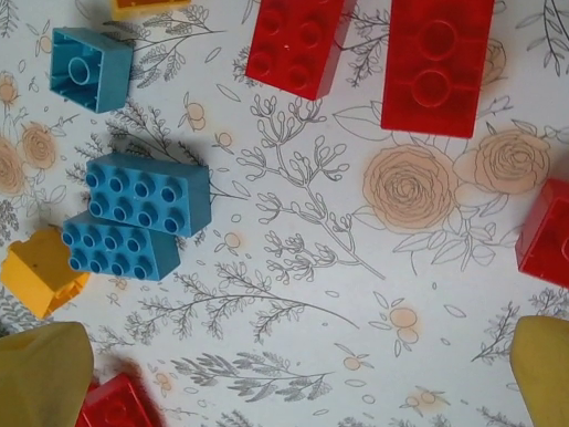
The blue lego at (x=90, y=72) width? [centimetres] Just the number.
3.7
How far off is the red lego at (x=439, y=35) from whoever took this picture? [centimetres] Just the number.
14.2
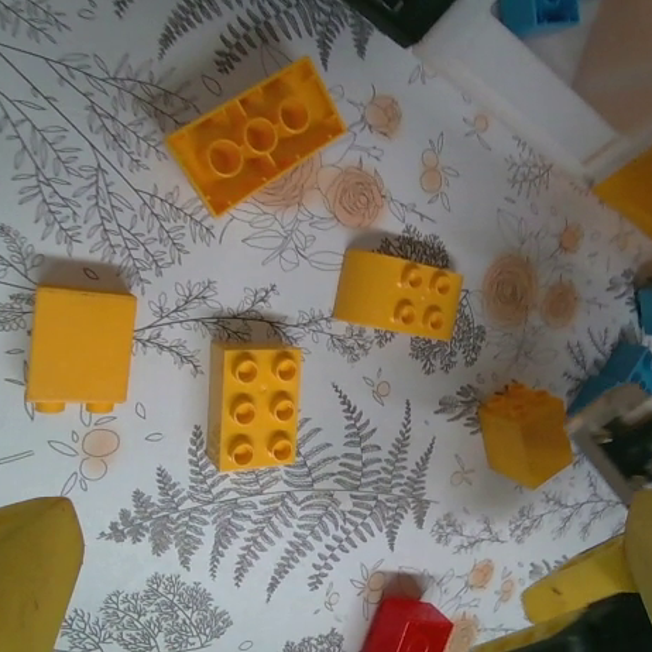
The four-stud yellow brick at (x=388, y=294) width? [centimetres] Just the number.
3.1
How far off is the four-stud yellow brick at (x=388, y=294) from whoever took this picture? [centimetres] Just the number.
23.7
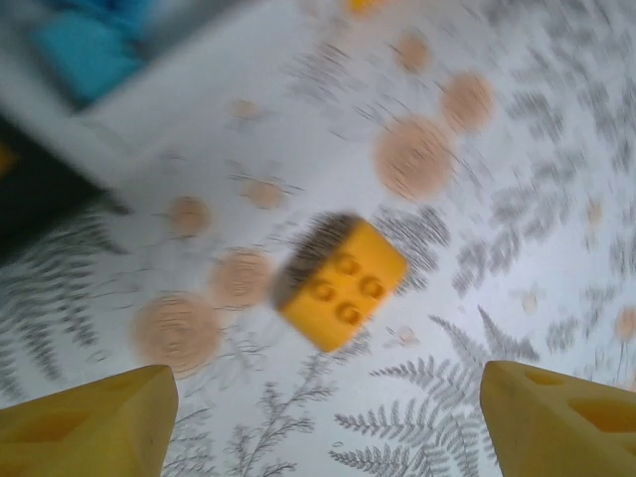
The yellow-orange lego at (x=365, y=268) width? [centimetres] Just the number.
3.1
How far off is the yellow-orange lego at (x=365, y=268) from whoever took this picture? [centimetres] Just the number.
17.9
